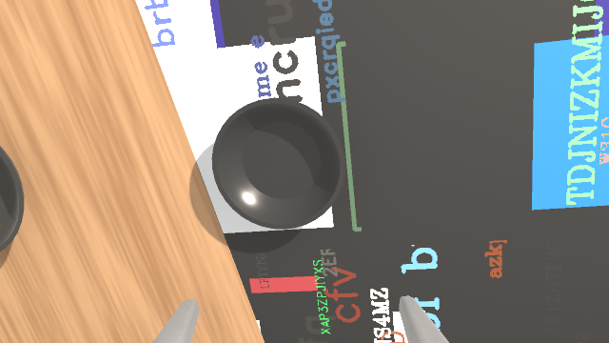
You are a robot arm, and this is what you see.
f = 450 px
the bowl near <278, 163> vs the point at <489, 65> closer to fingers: The bowl near <278, 163>.
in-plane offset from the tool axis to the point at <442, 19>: Right by 8 cm / up by 7 cm.
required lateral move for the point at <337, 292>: Right.
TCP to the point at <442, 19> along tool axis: 14 cm.
